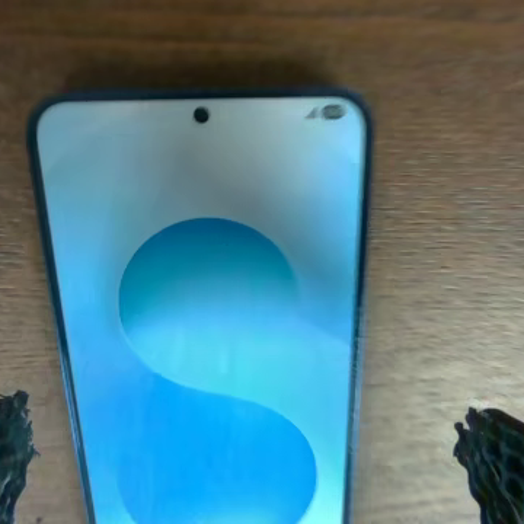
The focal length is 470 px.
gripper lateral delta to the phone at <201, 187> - left: 0.011 meters
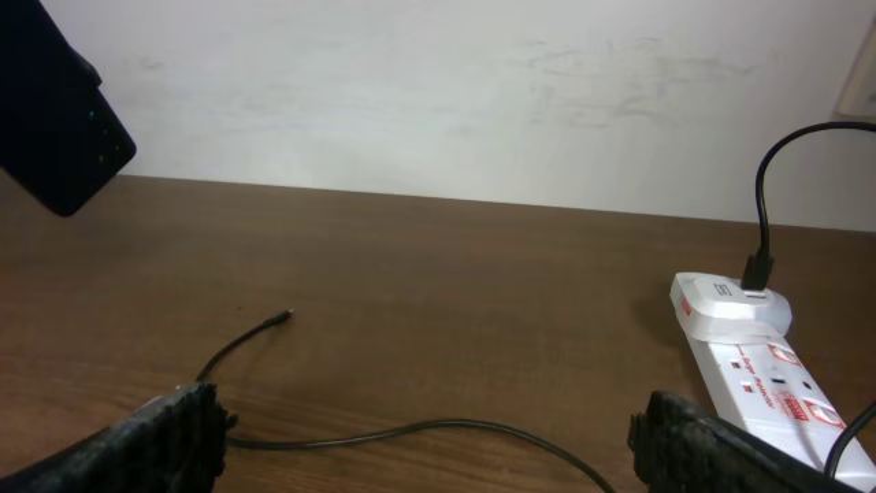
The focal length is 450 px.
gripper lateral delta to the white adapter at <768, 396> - right: 0.214 meters
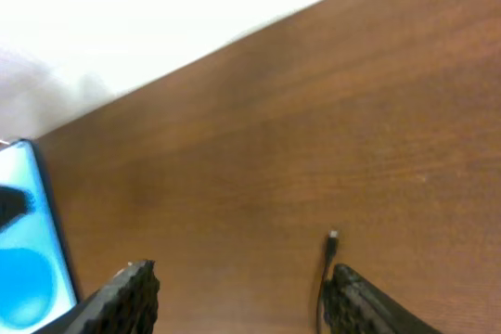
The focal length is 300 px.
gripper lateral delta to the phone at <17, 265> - left: 0.164 meters
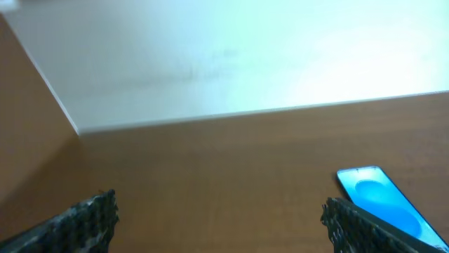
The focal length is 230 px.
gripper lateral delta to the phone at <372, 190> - right: 0.230 meters
